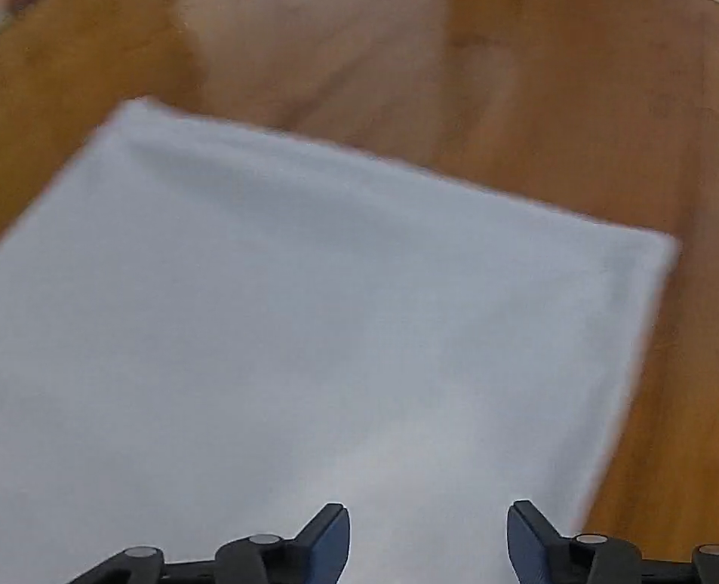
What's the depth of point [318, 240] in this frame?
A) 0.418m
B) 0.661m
A)
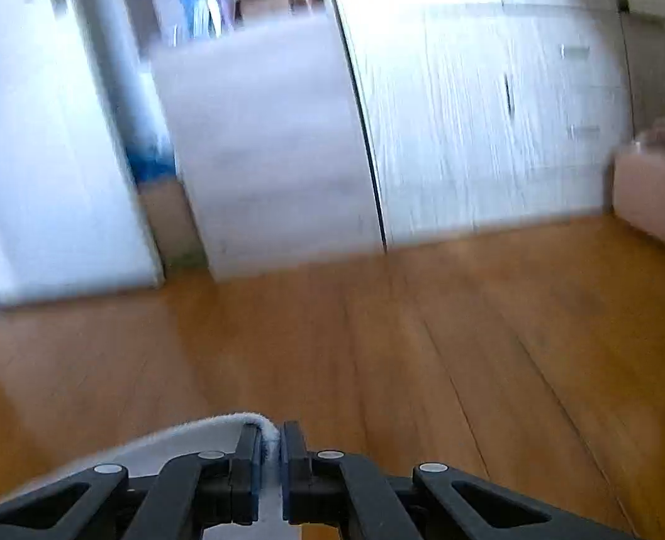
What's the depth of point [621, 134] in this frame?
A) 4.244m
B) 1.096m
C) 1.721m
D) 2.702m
B)
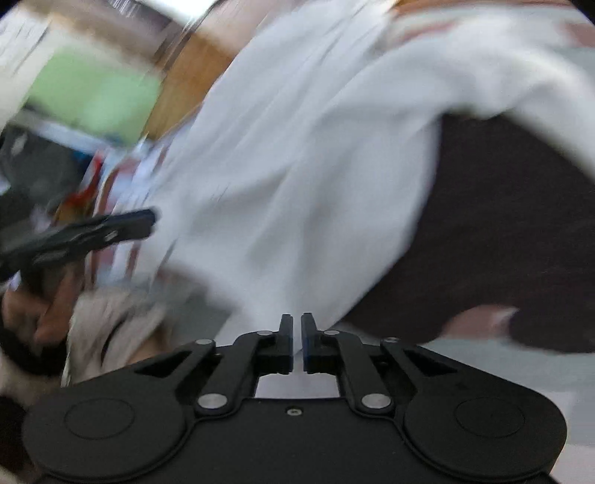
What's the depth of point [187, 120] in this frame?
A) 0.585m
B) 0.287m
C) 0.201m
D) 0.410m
A)
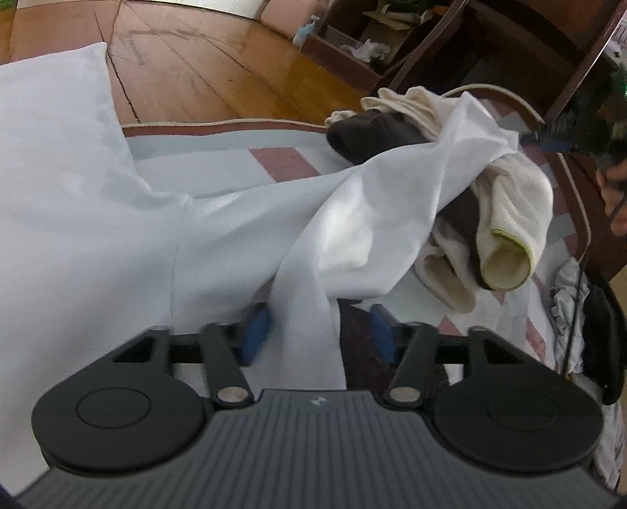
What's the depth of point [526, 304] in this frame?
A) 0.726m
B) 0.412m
B)
